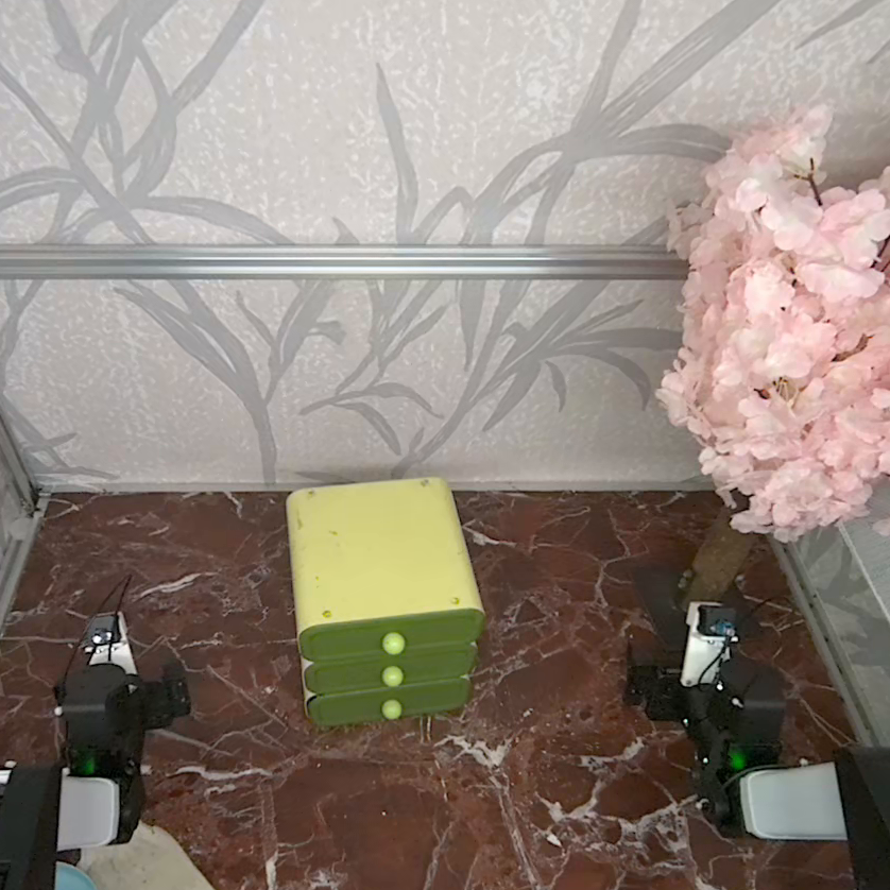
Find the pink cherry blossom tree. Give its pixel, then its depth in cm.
(869, 336), 68.1 cm
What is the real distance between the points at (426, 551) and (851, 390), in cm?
42.7
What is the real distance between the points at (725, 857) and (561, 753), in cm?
20.6
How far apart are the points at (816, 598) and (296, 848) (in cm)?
83.9
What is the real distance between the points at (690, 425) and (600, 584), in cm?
41.8
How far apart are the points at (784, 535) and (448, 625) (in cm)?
39.1
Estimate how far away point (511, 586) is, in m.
1.117
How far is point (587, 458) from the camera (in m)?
1.240
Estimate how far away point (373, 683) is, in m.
0.894
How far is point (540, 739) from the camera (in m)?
0.964
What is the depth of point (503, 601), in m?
1.102
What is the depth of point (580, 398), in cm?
115.4
